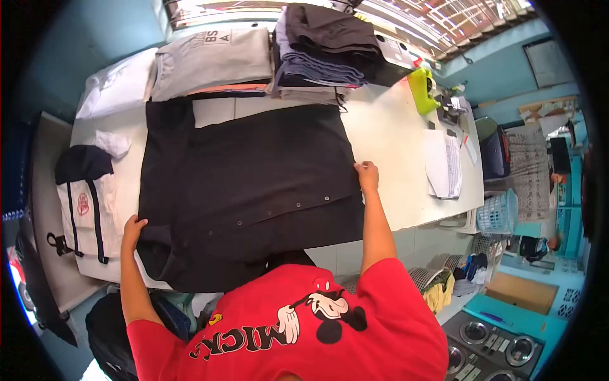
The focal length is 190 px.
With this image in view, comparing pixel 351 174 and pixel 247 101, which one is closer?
pixel 247 101

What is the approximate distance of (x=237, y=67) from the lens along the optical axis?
15.20 inches

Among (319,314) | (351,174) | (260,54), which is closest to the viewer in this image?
(319,314)

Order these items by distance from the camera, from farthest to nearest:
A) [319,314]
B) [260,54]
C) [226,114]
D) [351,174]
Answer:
1. [351,174]
2. [226,114]
3. [260,54]
4. [319,314]

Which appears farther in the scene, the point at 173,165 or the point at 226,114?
the point at 226,114

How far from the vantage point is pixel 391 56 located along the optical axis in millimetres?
461

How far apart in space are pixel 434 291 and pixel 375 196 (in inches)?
51.67

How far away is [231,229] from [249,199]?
9.6 cm

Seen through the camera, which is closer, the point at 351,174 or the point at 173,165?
the point at 173,165

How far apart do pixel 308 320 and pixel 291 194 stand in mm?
363

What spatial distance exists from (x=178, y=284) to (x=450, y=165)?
45.40 inches

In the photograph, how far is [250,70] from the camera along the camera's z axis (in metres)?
0.405

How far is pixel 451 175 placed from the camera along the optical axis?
70.2cm

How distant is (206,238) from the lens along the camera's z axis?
0.468 metres

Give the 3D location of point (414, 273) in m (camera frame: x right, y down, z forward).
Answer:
(1.004, 0.703, 1.364)

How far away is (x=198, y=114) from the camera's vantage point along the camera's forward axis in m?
0.477

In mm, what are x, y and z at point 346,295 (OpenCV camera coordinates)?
(73, 158, 262)

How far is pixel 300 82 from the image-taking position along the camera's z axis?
0.441 meters

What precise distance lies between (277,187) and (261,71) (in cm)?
31.8

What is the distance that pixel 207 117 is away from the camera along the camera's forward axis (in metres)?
0.484

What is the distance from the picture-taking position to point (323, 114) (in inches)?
22.35

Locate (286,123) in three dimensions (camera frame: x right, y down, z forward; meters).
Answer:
(-0.038, -0.199, 0.541)

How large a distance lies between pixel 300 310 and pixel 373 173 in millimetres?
414
